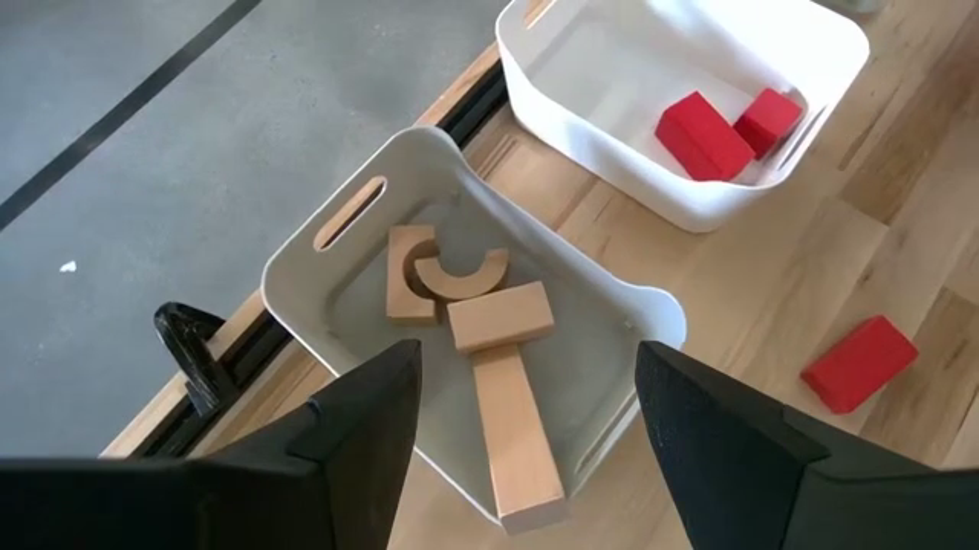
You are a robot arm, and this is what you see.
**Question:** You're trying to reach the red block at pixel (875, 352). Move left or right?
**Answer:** Right

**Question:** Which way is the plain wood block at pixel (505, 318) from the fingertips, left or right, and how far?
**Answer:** Left 0.3 centimetres

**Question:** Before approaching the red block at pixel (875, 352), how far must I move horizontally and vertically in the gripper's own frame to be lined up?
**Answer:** Right 22.3 centimetres, then down 8.8 centimetres

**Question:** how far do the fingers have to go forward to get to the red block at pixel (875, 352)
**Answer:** 17.0 centimetres

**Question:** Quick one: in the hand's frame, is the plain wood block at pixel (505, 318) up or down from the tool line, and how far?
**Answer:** Down 7.1 centimetres

